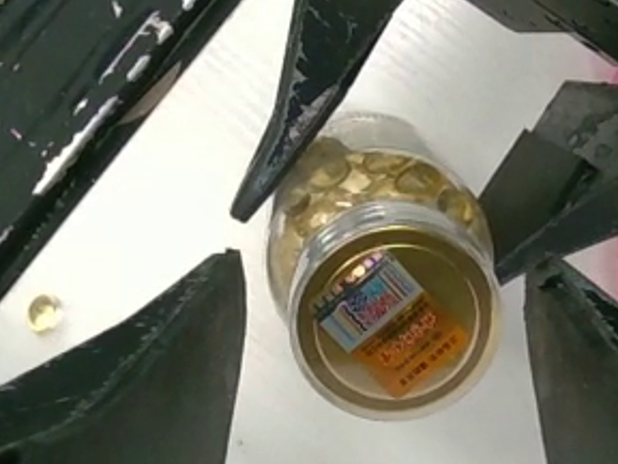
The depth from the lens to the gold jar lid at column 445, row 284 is 15.1 centimeters.
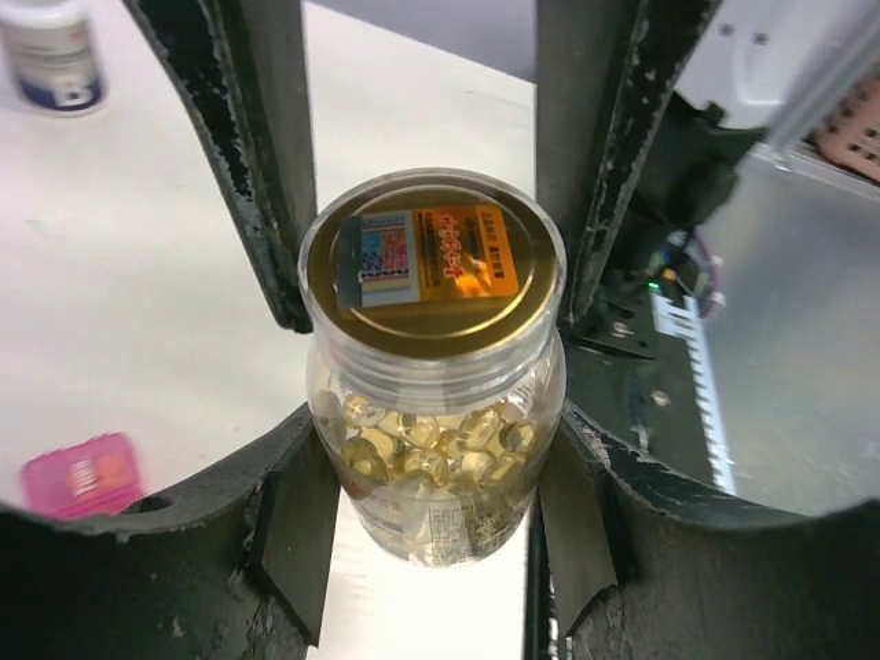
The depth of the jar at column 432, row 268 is 7.4 centimeters.
